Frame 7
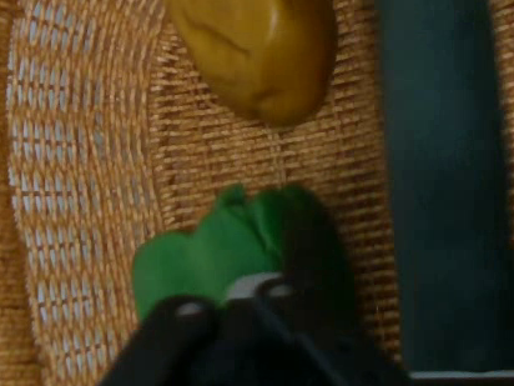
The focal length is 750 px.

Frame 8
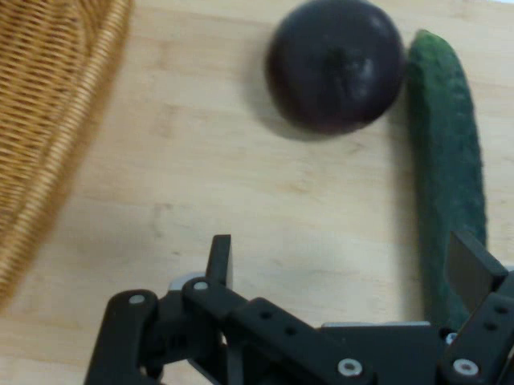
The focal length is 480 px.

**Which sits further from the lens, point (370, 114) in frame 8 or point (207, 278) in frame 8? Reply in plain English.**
Point (370, 114) in frame 8 is the farther one.

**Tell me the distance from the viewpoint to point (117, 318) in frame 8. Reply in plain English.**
12.0 cm or so.

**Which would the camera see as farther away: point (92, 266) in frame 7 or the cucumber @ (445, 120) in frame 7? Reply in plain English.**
Farther: point (92, 266) in frame 7

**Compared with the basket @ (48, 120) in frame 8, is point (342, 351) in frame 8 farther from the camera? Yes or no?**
No.

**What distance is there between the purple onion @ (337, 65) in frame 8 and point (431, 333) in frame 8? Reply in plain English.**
Estimated: 18.9 cm.

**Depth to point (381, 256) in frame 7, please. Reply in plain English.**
Around 28.4 cm.

